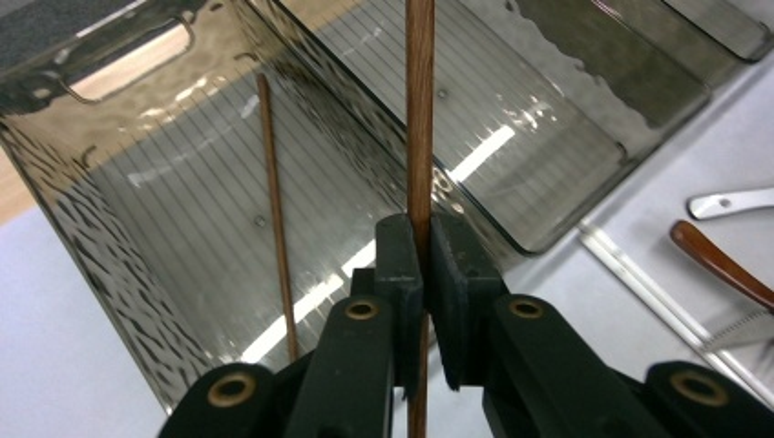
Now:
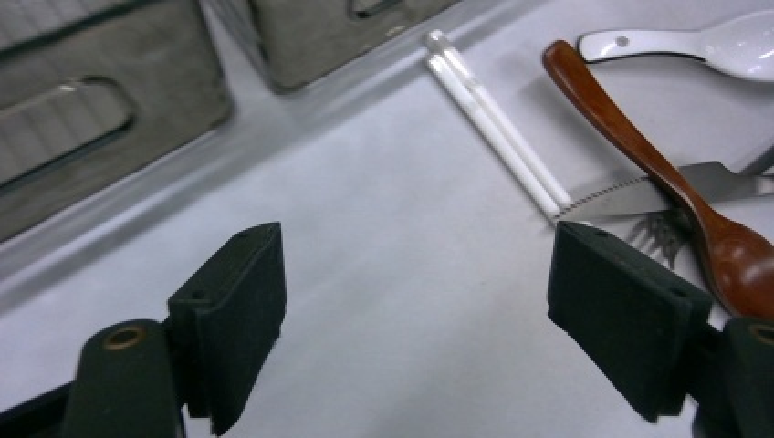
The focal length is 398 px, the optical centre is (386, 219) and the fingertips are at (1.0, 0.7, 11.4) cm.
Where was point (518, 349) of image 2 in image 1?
out of view
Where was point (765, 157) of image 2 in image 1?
out of view
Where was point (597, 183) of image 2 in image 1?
[725, 315]
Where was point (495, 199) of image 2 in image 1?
[648, 336]
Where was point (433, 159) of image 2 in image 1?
[599, 312]
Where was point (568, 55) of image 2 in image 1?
[693, 235]
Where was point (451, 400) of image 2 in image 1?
out of view
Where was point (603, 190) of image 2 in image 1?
[734, 325]
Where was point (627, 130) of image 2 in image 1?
[746, 279]
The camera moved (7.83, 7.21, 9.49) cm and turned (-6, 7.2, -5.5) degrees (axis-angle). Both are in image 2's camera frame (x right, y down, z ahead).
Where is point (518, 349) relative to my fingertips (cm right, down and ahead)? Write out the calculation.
Match in image 1: out of view, so can't triangulate
Estimated depth ≈ 17.3 cm
Right of the camera = (x − centre x) × depth ÷ focal length = (518 − 386) × 17.3 ÷ 398 = 5.7 cm
Down from the camera = (y − centre y) × depth ÷ focal length = (349 − 219) × 17.3 ÷ 398 = 5.7 cm
From the fingertips = (right, down, depth) − fingertips = (5.7, 5.7, 17.3) − (1.0, 0.7, 11.4) = (4.7, 5.0, 5.9) cm
Would closing now pinch that exact spot? no
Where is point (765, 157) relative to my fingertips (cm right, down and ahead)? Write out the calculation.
Match in image 1: out of view, so can't triangulate
Estimated depth ≈ 21.2 cm
Right of the camera ≈ 20.4 cm
Down from the camera ≈ -3.3 cm
From the fingertips = (right, down, depth) − fingertips = (20.4, -3.3, 21.2) − (1.0, 0.7, 11.4) = (19.4, -4.0, 9.8) cm
Would closing now pinch that exact spot? no
